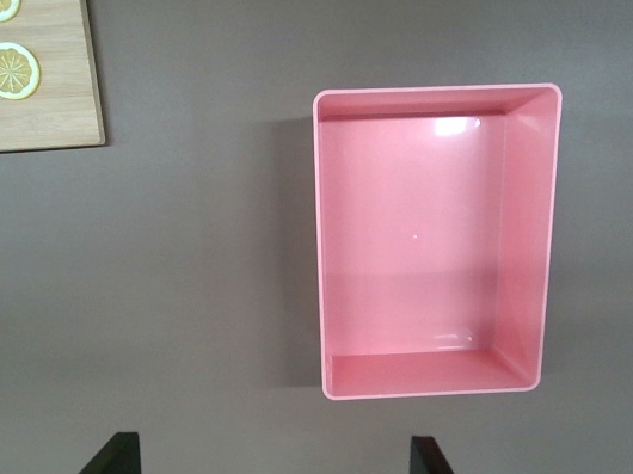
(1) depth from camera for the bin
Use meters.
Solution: 0.527 metres
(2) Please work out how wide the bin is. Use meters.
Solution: 0.256 metres
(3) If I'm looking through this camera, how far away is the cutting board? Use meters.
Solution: 0.515 metres
